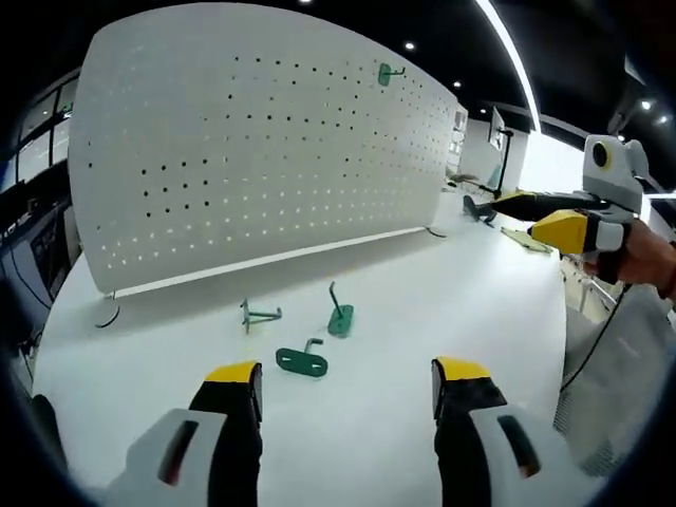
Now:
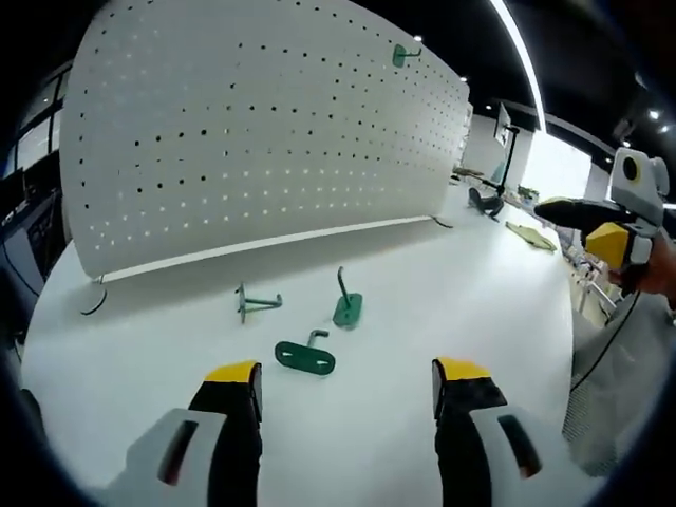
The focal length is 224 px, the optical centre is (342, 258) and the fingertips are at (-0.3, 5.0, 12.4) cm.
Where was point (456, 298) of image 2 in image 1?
[450, 305]
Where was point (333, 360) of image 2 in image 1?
[325, 363]
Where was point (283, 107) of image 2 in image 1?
[276, 135]
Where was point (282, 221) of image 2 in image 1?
[280, 239]
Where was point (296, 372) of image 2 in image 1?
[294, 375]
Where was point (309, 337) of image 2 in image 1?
[306, 345]
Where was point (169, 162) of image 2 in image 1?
[175, 188]
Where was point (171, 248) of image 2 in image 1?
[179, 267]
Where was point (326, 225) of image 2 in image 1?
[322, 241]
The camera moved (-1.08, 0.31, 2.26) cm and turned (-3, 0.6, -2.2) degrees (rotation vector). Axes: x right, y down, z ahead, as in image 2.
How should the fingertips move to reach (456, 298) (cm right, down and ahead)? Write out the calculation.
In image 1: (450, 305)
Lens distortion: too large to triangulate
Depth by eye ~ 26.1 cm
Right of the camera ~ 14.8 cm
Down from the camera ~ 5.1 cm
From the fingertips = (right, down, depth) - fingertips = (14.8, 5.1, 26.1) - (-0.3, 5.0, 12.4) = (15.1, 0.1, 13.7) cm
Would closing now pinch that exact spot? no
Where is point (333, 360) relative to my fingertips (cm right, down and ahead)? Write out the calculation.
In image 1: (325, 363)
Lens distortion: small
Corrected for the turn = (325, 363) rotated by (3, -0.6, 2.2) degrees = (319, 348)
Parallax in x = 319 - 333 = -14 px
Pixels from centre = 319 - 342 = -23 px
Depth = (focal length * move right - pixels from centre * move ahead) / parallax = (224 * (-1.08) - (-23) * 2.26) / (-14) = (-241.92 - (-51.98)) / (-14) = -189.94 / (-14) = 13.6 cm
Right of the camera ~ -0.6 cm
Down from the camera ~ 6.7 cm
From the fingertips = (right, down, depth) - fingertips = (-0.6, 6.7, 13.6) - (-0.3, 5.0, 12.4) = (-0.3, 1.7, 1.2) cm
Would closing now pinch that exact spot? maybe
